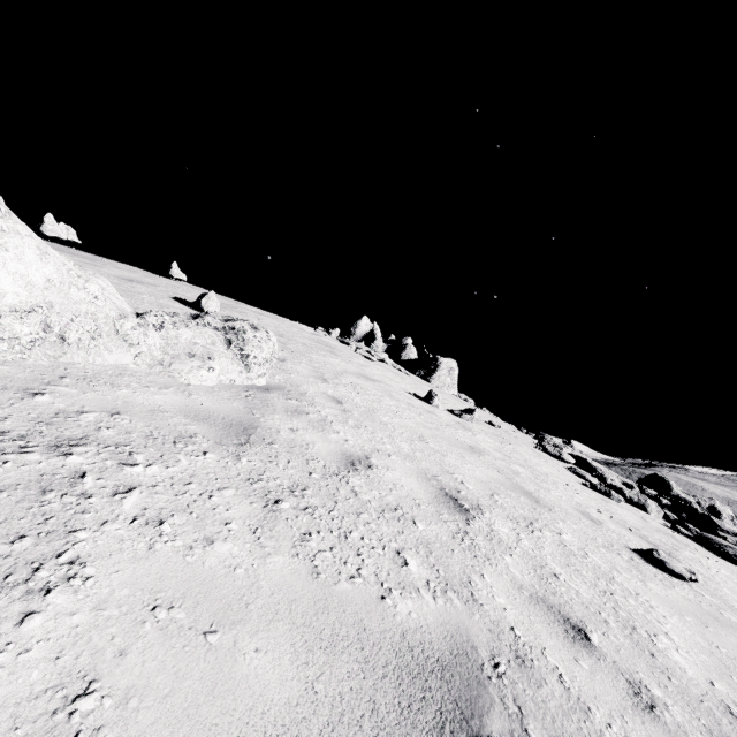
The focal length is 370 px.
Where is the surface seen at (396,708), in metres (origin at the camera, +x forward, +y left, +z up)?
(1.33, -0.10, -1.23)

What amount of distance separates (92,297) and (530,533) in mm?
4933

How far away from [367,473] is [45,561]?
2501 millimetres

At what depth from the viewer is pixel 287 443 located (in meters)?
3.51

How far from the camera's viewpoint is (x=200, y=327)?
474cm

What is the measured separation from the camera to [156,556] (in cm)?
159

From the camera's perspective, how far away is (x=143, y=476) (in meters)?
2.13

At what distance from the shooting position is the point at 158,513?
187 cm

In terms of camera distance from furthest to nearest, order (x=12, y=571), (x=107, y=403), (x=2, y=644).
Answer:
(x=107, y=403)
(x=12, y=571)
(x=2, y=644)

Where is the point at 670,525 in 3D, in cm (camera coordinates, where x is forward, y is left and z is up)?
(816, -669, -348)

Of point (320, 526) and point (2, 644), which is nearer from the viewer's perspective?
point (2, 644)

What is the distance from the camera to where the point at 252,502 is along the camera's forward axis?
7.52 ft

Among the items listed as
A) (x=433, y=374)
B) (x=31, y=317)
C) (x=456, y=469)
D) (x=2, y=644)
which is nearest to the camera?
(x=2, y=644)

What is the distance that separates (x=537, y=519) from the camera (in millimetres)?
4207

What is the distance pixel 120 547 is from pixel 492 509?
3.43 m

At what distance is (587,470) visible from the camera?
12.2 meters

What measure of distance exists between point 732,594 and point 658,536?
1.89 m

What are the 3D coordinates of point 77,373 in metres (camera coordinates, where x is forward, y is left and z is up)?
(3.24, 2.56, -0.05)

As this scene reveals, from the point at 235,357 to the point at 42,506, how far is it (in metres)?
3.28

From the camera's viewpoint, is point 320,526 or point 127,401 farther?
point 127,401

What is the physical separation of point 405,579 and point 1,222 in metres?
4.30

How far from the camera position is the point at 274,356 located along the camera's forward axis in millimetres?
5688

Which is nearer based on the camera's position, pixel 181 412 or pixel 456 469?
pixel 181 412
